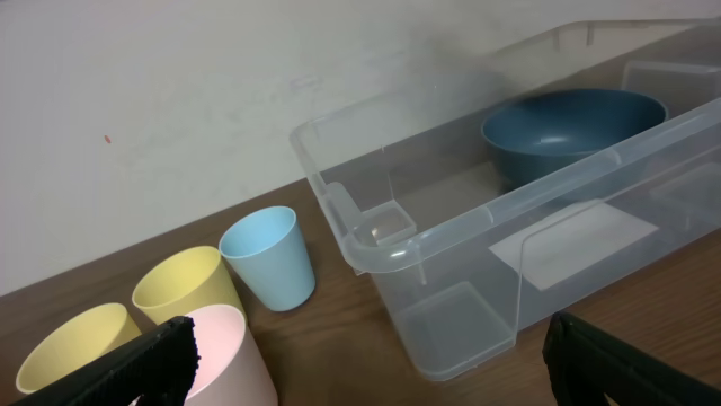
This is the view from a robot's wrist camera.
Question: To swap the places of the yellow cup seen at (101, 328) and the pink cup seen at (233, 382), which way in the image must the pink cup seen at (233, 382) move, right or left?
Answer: left

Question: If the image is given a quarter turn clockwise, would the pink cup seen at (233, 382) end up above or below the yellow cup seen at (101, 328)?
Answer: below

